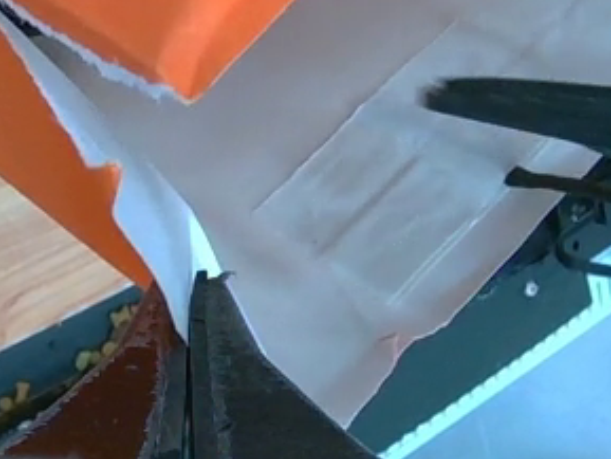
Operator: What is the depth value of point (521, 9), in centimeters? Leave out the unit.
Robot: 23.9
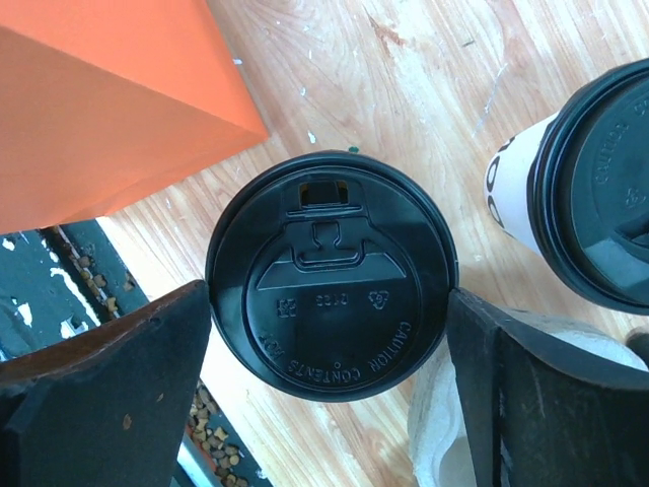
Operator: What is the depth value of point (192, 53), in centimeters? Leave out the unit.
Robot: 16.5
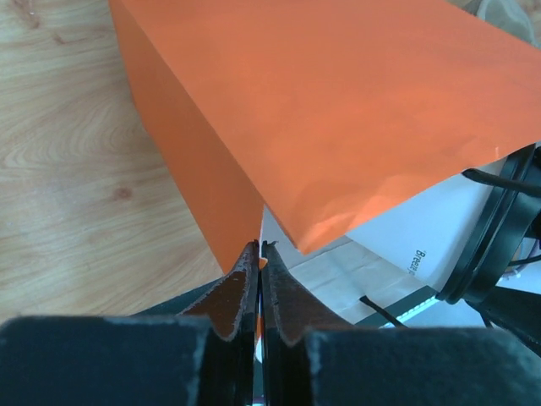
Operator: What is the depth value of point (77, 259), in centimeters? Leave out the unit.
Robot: 32.9
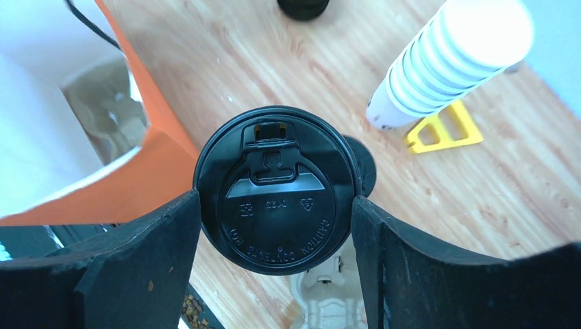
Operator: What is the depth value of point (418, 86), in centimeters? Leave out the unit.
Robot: 33.7
